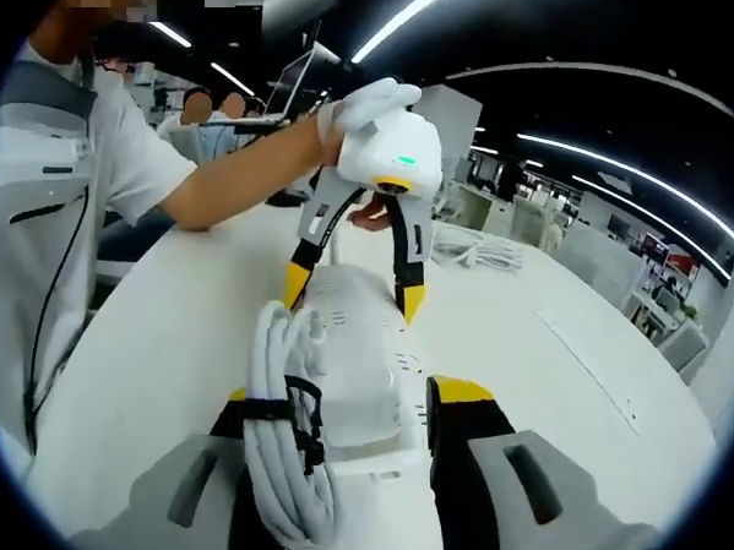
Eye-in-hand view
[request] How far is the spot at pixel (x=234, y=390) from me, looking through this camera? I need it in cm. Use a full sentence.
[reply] Along the camera's viewing axis, the spot at pixel (x=234, y=390) is 14.6 cm out.
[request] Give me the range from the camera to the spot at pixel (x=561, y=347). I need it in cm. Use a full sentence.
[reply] Seen from the camera, the spot at pixel (x=561, y=347) lies at a depth of 29.1 cm.
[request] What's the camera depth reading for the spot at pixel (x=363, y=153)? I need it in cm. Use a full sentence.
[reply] By my estimate, the spot at pixel (x=363, y=153) is 15.6 cm from the camera.
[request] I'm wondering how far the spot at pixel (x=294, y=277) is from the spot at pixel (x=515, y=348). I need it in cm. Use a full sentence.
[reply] Measured point to point, the spot at pixel (x=515, y=348) and the spot at pixel (x=294, y=277) are 26.1 cm apart.
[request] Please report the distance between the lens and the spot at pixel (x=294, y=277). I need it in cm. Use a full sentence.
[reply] Relative to the camera, the spot at pixel (x=294, y=277) sits at a depth of 21.9 cm.
